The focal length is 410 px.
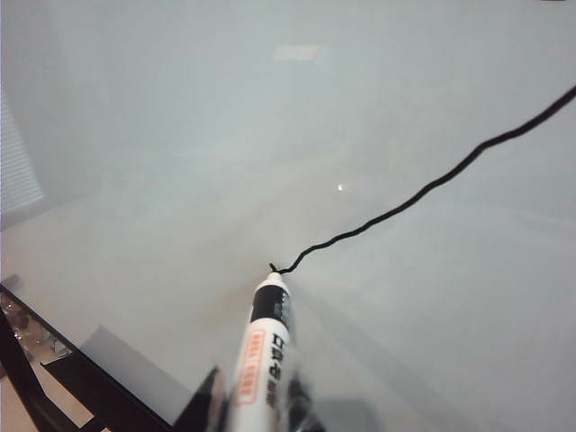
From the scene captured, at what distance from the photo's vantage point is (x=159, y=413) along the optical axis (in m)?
0.399

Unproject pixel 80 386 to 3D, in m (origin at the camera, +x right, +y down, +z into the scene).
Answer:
(-0.229, 0.186, 0.444)

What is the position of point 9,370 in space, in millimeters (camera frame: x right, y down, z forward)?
(-672, 369, 967)

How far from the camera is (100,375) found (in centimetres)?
45.3

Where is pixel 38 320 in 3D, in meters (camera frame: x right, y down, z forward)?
(-0.322, 0.134, 0.519)

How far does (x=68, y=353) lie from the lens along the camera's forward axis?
1.597 feet

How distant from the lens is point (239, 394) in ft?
0.281

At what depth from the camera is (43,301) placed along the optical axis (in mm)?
470

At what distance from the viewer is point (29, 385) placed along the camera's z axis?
39.23 inches

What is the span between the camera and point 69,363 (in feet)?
1.545

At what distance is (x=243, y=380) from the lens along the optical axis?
0.088 metres

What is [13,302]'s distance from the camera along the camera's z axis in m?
0.555
